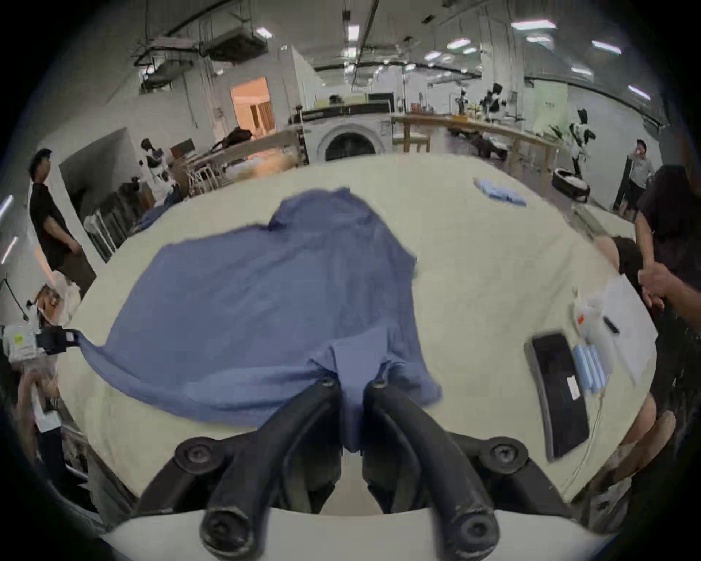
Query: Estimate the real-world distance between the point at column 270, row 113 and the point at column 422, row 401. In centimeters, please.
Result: 709 centimeters.
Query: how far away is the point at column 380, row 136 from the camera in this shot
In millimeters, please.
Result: 1163 millimeters.
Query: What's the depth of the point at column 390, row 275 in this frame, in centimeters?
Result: 28 centimeters.
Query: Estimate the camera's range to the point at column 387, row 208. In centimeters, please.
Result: 45 centimeters.
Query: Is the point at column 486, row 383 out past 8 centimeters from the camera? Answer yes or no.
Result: Yes.
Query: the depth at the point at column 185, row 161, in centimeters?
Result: 317 centimeters.
